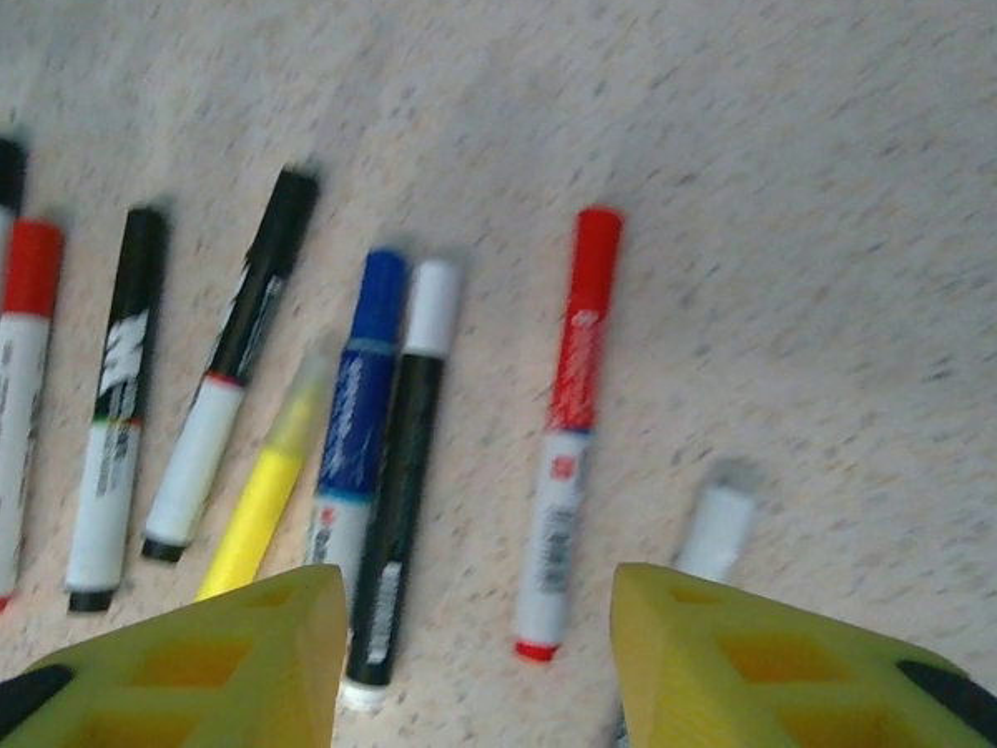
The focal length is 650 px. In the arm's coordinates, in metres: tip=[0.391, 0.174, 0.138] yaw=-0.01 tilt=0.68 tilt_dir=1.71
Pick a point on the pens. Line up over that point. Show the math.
Pens: at (369, 386)
Spot straight below the gripper: (521, 543)
Offset right in the picture ≈ -0.047 m
Offset up in the picture ≈ 0.050 m
Picture right, in the arm's axes = (cos(yaw), sin(yaw)) = (cos(-0.01), sin(-0.01)) = (1.000, -0.010)
Picture up, in the arm's axes = (-sin(yaw), cos(yaw)) = (0.010, 1.000)
Move = offset right · picture right + offset up · picture up = -0.047 · (1.000, -0.010) + 0.050 · (0.010, 1.000) = (-0.046, 0.050) m
New position = tip + move = (0.391, 0.174) + (-0.046, 0.050) = (0.345, 0.224) m
Length of the move = √((-0.046)² + 0.050²) = 0.068 m
Lined up before the move (within 0.02 m)? 0.068 ≥ 0.02, so no
